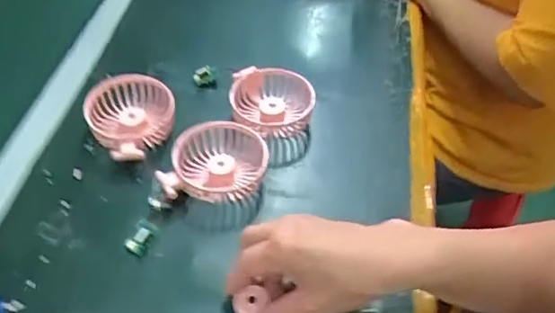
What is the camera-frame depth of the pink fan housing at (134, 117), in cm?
58.4
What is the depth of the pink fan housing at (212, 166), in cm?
55.2
